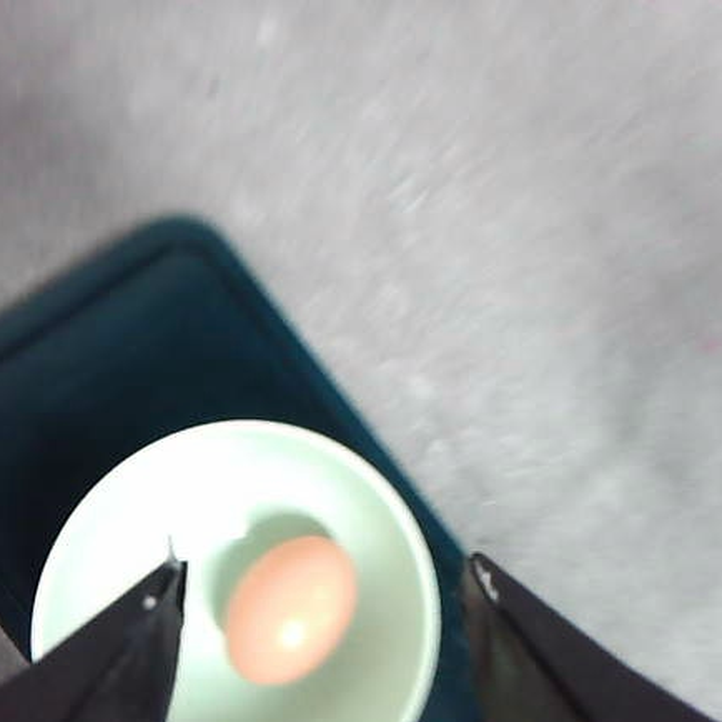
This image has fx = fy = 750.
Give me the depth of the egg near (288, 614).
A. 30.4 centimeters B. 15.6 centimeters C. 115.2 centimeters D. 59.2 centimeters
A
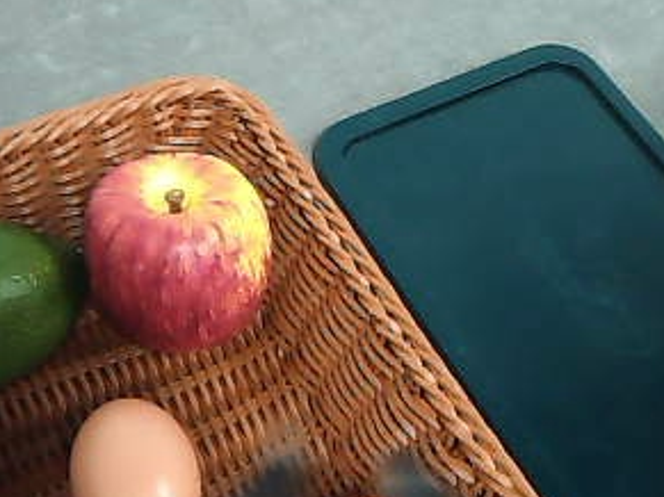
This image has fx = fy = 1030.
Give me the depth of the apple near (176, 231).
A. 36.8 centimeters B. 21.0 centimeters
A
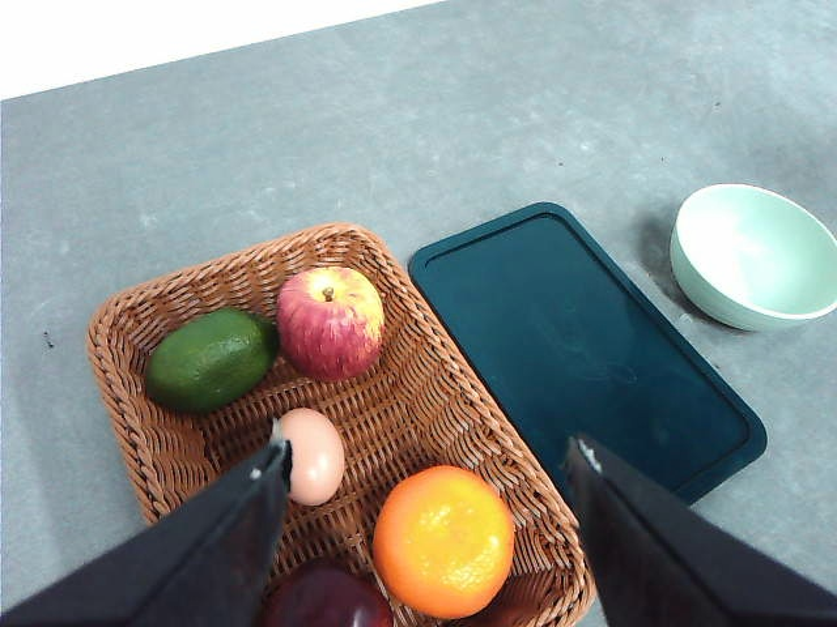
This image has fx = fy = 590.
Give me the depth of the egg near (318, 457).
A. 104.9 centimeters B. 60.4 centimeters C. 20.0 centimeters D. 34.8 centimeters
D
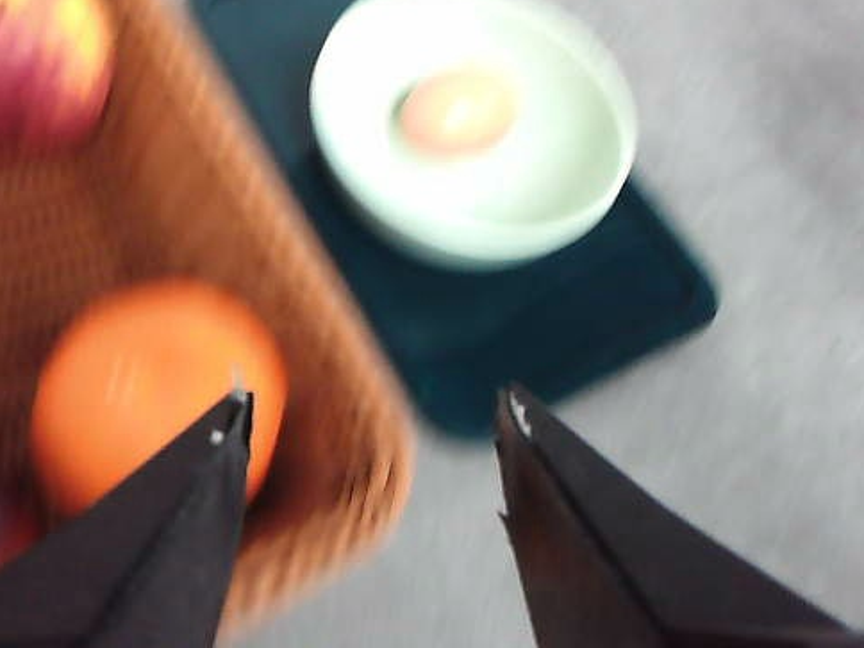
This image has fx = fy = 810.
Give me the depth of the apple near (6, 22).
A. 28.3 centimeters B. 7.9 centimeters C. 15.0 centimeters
A
